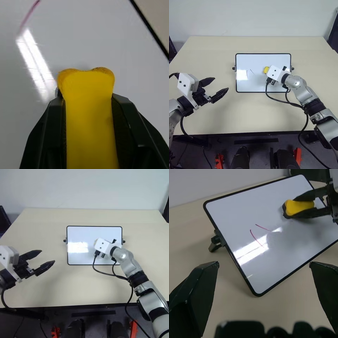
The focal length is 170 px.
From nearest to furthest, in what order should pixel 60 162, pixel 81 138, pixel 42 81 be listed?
pixel 60 162, pixel 81 138, pixel 42 81

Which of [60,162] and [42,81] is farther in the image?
[42,81]

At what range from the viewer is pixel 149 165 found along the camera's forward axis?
0.07m

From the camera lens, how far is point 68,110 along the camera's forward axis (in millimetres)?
87

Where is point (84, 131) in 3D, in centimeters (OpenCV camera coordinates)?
(0.0, 2.4, 8.3)

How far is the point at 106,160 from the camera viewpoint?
0.258ft

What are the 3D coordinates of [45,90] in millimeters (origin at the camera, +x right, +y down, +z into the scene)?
(-27, 4, 113)

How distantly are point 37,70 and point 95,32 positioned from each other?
0.06 m

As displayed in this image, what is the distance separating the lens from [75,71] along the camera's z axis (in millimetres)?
97

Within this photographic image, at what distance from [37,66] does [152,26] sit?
0.324 ft

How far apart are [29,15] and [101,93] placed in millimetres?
85

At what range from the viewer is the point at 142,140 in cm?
6.5

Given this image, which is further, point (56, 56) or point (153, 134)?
point (56, 56)

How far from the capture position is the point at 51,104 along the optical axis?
0.09 metres

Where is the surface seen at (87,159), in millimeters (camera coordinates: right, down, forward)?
(1, 35, 77)

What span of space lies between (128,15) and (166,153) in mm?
112

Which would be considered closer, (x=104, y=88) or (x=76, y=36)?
(x=104, y=88)

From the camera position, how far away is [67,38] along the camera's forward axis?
0.13 m

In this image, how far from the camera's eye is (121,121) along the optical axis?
0.08m

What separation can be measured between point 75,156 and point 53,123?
0.02 m

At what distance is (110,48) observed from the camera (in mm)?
131

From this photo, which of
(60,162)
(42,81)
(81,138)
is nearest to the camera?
(60,162)

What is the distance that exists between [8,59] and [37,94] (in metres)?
0.03
